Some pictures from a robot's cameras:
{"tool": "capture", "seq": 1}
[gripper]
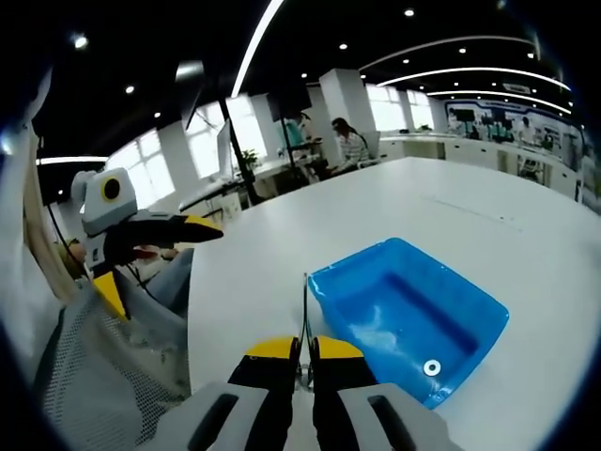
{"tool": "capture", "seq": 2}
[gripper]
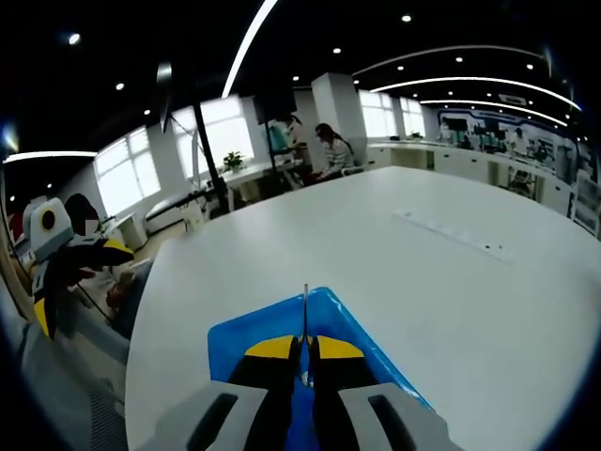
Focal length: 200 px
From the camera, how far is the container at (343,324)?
6.0 inches
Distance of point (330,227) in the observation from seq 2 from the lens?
16.7 inches
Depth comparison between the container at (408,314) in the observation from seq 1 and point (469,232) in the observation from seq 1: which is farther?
point (469,232) in the observation from seq 1
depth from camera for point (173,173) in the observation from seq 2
130.7 inches
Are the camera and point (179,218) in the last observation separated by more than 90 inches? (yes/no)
yes
